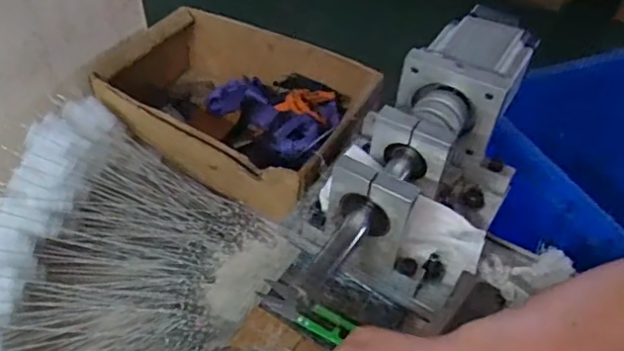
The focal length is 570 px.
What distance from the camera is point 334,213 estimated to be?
17.91 inches

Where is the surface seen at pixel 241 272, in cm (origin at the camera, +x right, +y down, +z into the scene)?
(-7.1, 9.5, 56.1)

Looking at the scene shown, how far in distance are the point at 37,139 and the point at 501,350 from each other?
1.381ft

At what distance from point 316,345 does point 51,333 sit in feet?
0.706

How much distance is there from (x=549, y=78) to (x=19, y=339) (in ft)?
2.436

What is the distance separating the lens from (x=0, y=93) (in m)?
0.534

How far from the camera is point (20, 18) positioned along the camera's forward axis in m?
0.523

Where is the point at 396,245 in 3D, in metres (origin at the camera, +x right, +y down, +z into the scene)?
(0.059, 0.052, 0.441)

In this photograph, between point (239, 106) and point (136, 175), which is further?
point (239, 106)

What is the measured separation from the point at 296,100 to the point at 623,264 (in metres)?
0.348

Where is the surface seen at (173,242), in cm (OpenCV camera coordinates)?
(-13.7, 6.6, 54.6)

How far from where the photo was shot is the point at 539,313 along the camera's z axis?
1.177ft

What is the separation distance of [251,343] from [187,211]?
16.6cm

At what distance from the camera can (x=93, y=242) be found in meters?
0.508

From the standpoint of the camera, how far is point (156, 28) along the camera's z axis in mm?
683

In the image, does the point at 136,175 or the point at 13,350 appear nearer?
the point at 13,350

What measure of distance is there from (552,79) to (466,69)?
1.306ft

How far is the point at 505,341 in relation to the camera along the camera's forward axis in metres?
0.335

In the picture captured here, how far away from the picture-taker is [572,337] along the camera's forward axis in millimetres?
341

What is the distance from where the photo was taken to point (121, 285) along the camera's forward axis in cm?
50.2

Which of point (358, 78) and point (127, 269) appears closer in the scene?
point (127, 269)

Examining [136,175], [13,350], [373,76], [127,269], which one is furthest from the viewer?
[373,76]

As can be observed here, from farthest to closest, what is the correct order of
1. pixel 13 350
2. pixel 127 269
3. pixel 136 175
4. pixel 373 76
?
pixel 373 76, pixel 136 175, pixel 127 269, pixel 13 350
